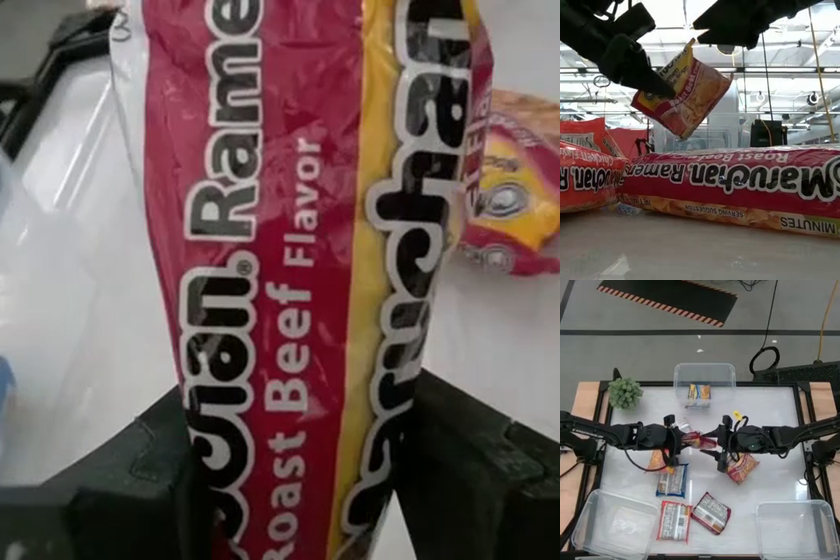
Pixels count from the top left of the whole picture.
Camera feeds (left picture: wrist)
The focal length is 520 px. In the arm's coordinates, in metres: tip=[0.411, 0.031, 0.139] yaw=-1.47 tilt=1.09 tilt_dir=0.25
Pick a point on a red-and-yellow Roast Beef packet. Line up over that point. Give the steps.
Red-and-yellow Roast Beef packet: pixel (301, 273)
Spot straight below the gripper: (312, 387)
Gap right in the picture ≈ 0.008 m, after correcting for the viewing angle (in raw pixels, the point is left of the landing spot)
Gap up in the picture ≈ -0.012 m, after correcting for the viewing angle (in raw pixels, the point is above the landing spot)
Picture right, in the arm's axes = (cos(yaw), sin(yaw)) = (cos(-1.47), sin(-1.47)) = (0.101, -0.995)
Picture up, in the arm's axes = (-sin(yaw), cos(yaw)) = (0.995, 0.101)
Move = gap right * picture right + gap up * picture up = 0.008 * (0.101, -0.995) + (-0.012) * (0.995, 0.101) = (-0.011, -0.009) m
Goal = tip + move = (0.411, 0.031) + (-0.011, -0.009) = (0.400, 0.022) m
Length of the move = sqrt((-0.011)^2 + (-0.009)^2) = 0.014 m
Lined up before the move (within 0.02 m)? 0.014 < 0.02, so yes
